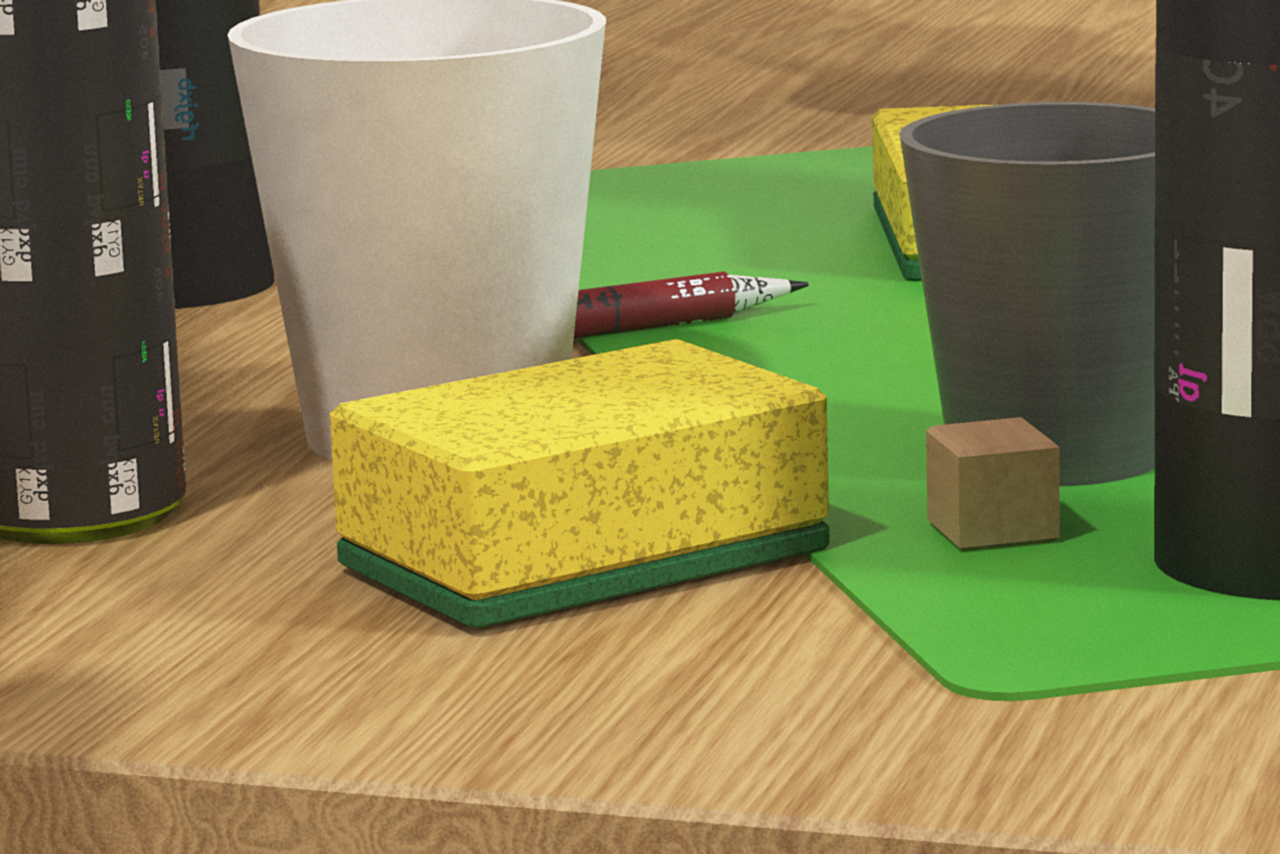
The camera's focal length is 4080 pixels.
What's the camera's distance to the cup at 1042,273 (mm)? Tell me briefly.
930 mm, roughly.

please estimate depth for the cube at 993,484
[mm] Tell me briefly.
901 mm.

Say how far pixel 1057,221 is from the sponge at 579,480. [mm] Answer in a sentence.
I get 135 mm.

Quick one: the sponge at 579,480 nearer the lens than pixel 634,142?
Yep

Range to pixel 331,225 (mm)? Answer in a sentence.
It's 968 mm away.

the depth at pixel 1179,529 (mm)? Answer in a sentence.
The depth is 875 mm.

